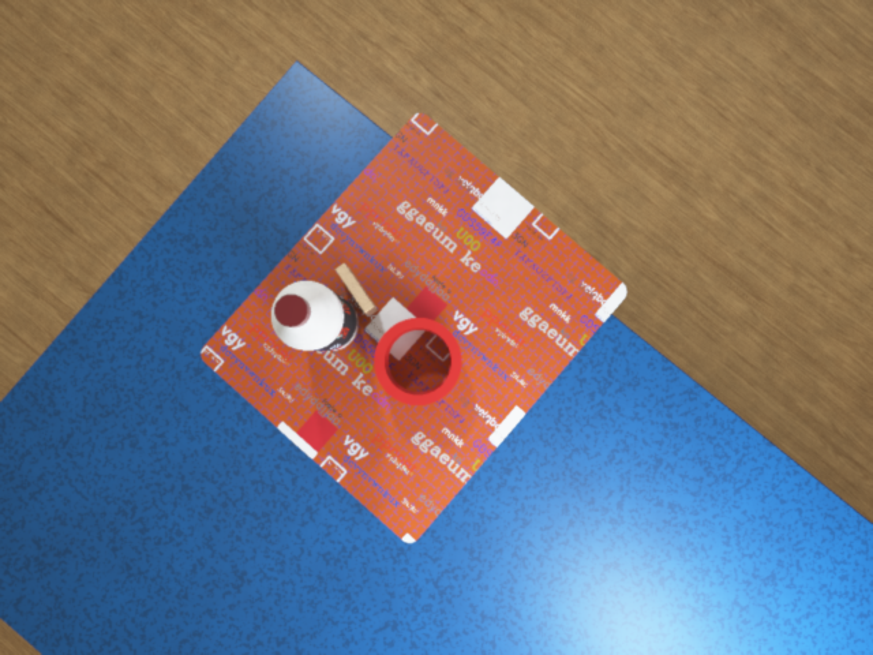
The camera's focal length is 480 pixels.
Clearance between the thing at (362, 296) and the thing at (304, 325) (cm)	1
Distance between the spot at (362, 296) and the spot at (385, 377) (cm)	10
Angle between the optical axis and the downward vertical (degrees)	3
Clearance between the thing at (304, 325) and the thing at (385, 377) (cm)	4
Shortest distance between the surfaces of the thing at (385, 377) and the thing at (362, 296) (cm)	3
